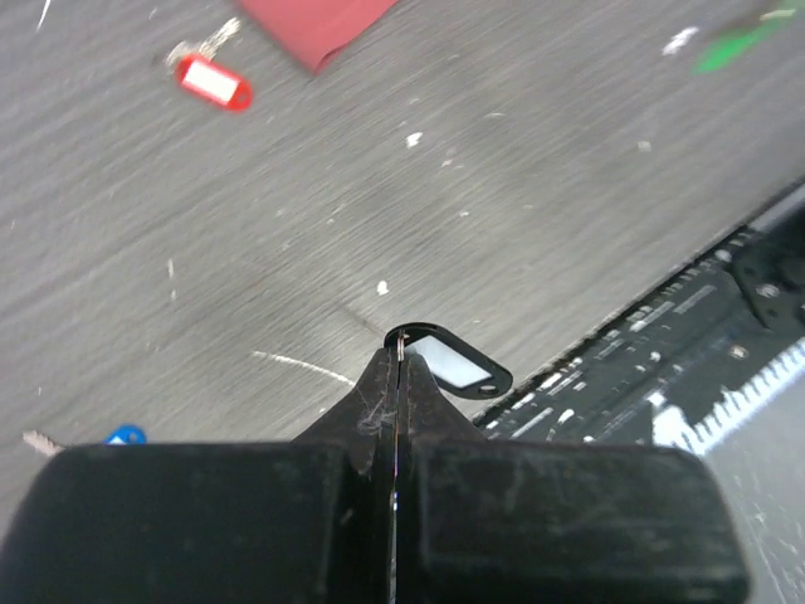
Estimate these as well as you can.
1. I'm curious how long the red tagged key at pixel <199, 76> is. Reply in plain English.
around 49 millimetres
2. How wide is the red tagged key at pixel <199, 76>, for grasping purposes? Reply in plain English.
22 millimetres
